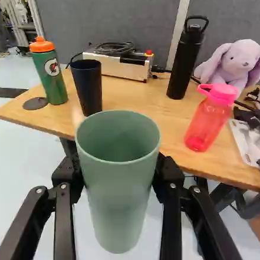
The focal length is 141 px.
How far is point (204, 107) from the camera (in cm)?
30.3
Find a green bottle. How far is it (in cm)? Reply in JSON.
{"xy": [50, 74], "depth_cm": 43.7}
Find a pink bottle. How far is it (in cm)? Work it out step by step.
Position in the image: (209, 121)
Edges: (201, 152), (219, 83)
Apparent size = sqrt((219 - 201)^2 + (152 - 83)^2) = 71 px
Actual size ≈ 16.8 cm
Depth = focal length * actual size / apparent size = 141 * 16.8 / 71 = 33.4 cm
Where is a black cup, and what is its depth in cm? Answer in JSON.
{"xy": [87, 85], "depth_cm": 38.4}
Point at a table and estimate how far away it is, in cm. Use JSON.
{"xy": [167, 133], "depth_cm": 41.4}
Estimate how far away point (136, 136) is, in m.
0.15
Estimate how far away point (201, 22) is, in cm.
62.8
